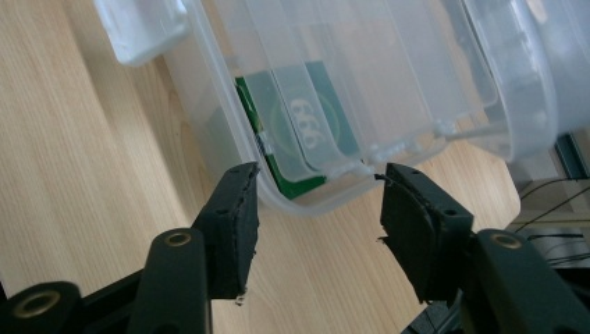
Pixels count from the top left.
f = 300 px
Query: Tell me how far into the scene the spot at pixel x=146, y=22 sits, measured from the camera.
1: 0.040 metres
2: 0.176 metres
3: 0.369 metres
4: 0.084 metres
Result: 2
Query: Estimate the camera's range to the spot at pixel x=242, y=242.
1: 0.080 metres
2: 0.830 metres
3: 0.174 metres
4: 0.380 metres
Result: 1
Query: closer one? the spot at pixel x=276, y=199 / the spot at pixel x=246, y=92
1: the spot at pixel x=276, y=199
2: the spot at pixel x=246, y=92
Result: 1
